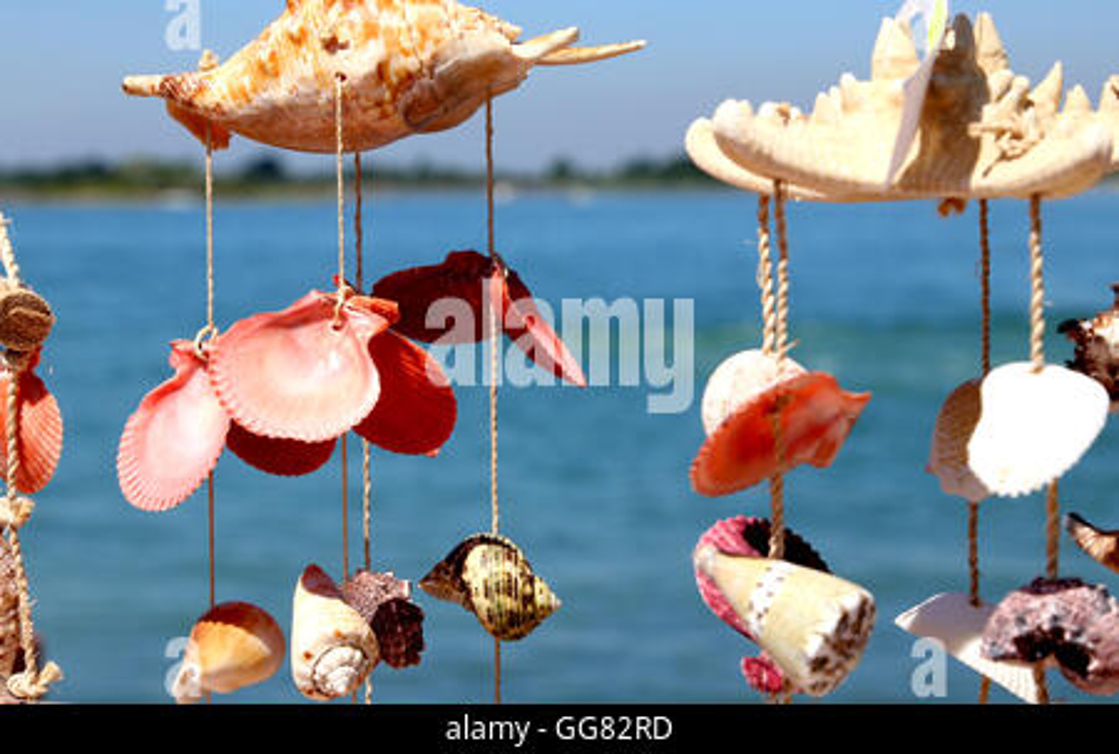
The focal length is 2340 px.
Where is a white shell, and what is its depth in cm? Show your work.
Pixel: (968, 640)
Opposite edges: (921, 603), (1035, 693)
Span in pixels = sqrt((1035 - 921)^2 + (693 - 603)^2) = 145 px
True span ≈ 4.1 cm
Distance = focal length * true span / span in pixels = 2340 * 4.1 / 145 = 66.2 cm
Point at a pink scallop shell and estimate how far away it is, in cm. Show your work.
Pixel: (299, 369)
Opposite edges: (217, 394), (389, 324)
Span in pixels = sqrt((389 - 217)^2 + (394 - 324)^2) = 186 px
True span ≈ 5.2 cm
Distance = focal length * true span / span in pixels = 2340 * 5.2 / 186 = 65.4 cm
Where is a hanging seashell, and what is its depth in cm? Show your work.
Pixel: (948, 140)
Opposite edges: (714, 135), (1107, 125)
Span in pixels = sqrt((1107 - 714)^2 + (135 - 125)^2) = 393 px
True span ≈ 10.3 cm
Distance = focal length * true span / span in pixels = 2340 * 10.3 / 393 = 61.3 cm
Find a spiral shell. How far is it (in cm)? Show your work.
Pixel: (493, 586)
Opposite edges: (443, 558), (548, 615)
Span in pixels = sqrt((548 - 443)^2 + (615 - 558)^2) = 119 px
True span ≈ 3.4 cm
Distance = focal length * true span / span in pixels = 2340 * 3.4 / 119 = 66.9 cm
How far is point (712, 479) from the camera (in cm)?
62.1
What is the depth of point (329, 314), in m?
0.67
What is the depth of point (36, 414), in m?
0.69
